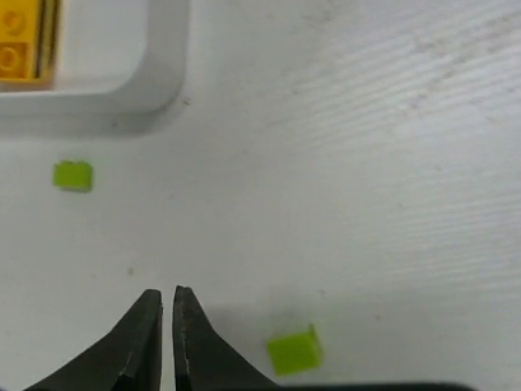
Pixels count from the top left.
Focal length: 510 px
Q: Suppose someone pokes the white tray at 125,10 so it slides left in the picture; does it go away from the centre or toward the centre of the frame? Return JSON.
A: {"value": "away from the centre"}
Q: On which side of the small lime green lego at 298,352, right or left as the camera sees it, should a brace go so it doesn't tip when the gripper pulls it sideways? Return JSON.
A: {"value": "left"}
